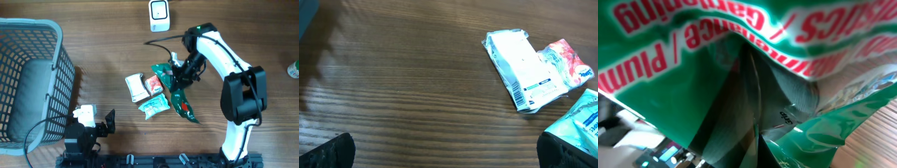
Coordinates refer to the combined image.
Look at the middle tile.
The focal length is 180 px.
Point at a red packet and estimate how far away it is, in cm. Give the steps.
Position in the image: (565, 62)
Opposite edges: (548, 45), (584, 83)
Apparent size = √((584 - 548)² + (83 - 45)²) = 52 px
True size ≈ 7.1 cm
Distance = focal length · true size / apparent size = 180 · 7.1 / 52 = 24.6 cm
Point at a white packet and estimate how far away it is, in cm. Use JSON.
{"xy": [523, 70], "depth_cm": 23.5}
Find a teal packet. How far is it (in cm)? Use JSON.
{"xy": [595, 123], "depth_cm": 19.1}
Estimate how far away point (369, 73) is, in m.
0.212
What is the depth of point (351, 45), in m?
0.225
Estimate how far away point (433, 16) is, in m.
0.282
